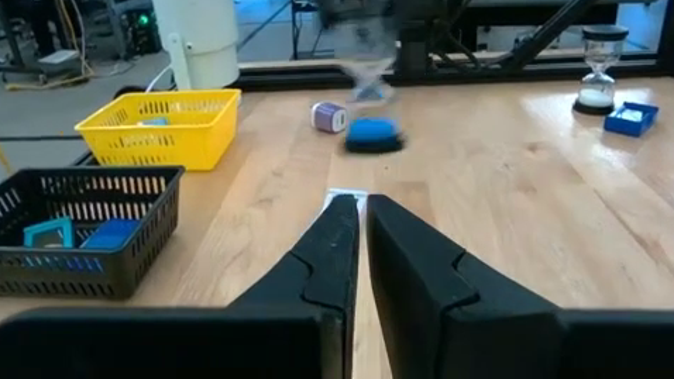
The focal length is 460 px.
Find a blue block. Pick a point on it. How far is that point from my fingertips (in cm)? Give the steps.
Where the fingertips would meet: pixel (357, 210), depth ≈ 11.0 cm
Blue block: pixel (629, 120), depth ≈ 47.6 cm
Forward = object depth − fingertip depth = 47.6 − 11.0 = 36.6 cm
Right of the fingertips ≈ 32.0 cm
Down from the fingertips ≈ -3.0 cm
Straight-line distance = √(forward² + right² + down²) = √(36.6² + 32.0² + (-3.0)²) = 48.7 cm
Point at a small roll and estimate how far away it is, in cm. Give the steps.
Pixel: (329, 113)
Edge pixels: (310, 112), (345, 121)
Span in pixels = √((345 − 310)² + (121 − 112)²) = 36 px
Real span ≈ 4.4 cm
Depth = focal length × real span / span in pixels = 460 × 4.4 / 36 = 56.2 cm
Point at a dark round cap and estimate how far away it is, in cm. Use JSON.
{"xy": [598, 33], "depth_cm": 50.8}
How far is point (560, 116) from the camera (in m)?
0.540
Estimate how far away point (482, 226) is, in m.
0.360
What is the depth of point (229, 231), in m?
0.380
